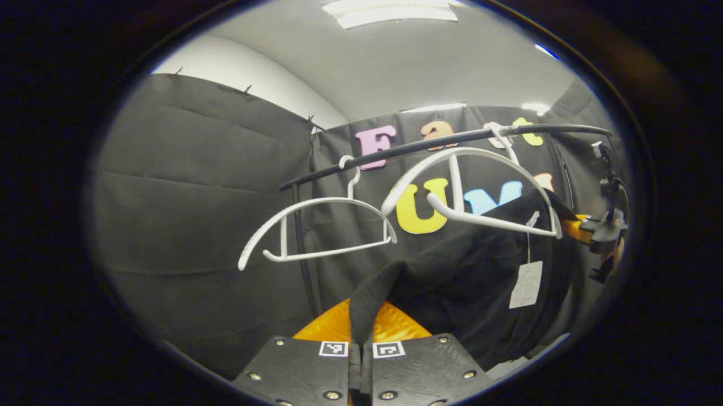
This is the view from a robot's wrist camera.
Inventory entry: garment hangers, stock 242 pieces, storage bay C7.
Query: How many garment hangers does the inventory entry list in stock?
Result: The entry lists 242 pieces in stock.
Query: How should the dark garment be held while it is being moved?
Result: Grip the fabric gently, without stretching it.
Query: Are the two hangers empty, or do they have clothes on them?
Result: Both hangers are empty.
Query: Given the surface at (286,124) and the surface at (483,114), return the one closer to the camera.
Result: Going with the surface at (483,114).
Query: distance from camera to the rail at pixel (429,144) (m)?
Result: It's roughly 0.263 m from the lens.
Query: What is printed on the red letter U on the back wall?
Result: The letter U is yellow, not red.
